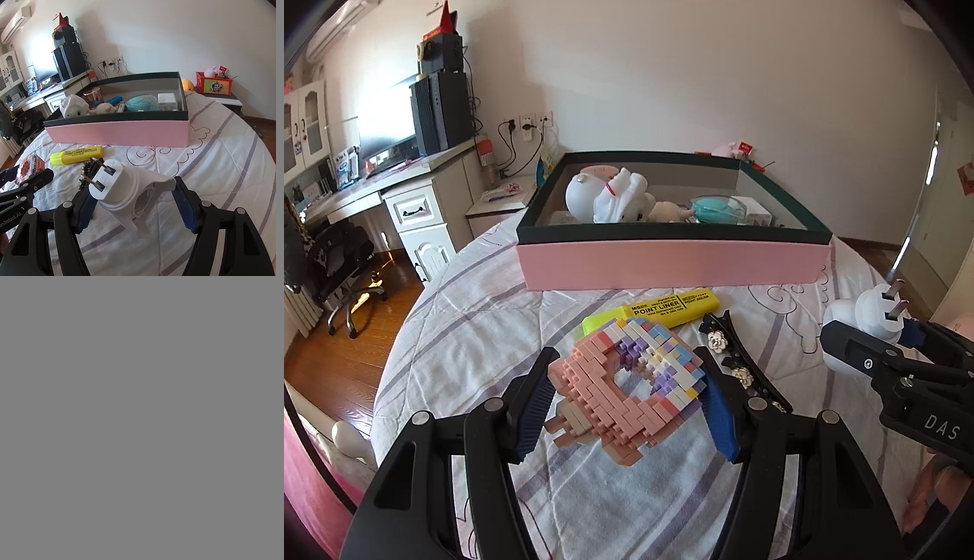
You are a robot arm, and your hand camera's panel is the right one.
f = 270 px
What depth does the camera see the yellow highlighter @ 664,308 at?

18.6 centimetres.

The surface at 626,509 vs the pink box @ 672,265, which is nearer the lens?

The surface at 626,509.

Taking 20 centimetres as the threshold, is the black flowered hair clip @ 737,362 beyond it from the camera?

No.

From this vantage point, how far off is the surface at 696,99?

108.2 centimetres.

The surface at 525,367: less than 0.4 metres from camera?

Yes.

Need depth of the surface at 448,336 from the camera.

17.0 centimetres.

